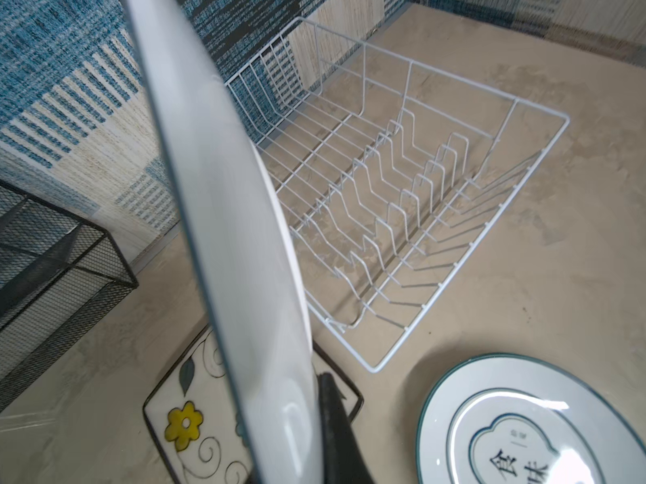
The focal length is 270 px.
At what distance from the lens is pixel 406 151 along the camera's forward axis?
0.467 metres

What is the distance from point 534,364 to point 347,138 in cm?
40.7

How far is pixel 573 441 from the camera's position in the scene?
0.928 ft

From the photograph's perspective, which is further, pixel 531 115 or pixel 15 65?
pixel 531 115

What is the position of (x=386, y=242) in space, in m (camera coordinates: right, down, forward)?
(0.095, 0.000, 0.414)

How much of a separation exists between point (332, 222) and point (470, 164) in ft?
0.769

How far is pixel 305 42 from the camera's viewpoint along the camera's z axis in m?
0.503

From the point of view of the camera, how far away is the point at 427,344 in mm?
354

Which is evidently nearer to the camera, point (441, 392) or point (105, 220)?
point (441, 392)

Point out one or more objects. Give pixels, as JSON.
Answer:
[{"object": "round white plate", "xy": [233, 234]}, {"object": "white wire dish rack", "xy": [480, 138]}]

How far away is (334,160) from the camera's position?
49.0cm

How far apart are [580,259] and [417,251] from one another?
19.7 cm

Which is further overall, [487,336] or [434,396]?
[487,336]

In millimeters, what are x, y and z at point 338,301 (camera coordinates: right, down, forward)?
(22, 80, 394)

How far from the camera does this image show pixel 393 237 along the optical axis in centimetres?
41.4

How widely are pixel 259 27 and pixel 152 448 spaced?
1.999 ft

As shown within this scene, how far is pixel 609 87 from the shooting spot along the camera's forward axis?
43.8cm

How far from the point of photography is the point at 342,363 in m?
0.362
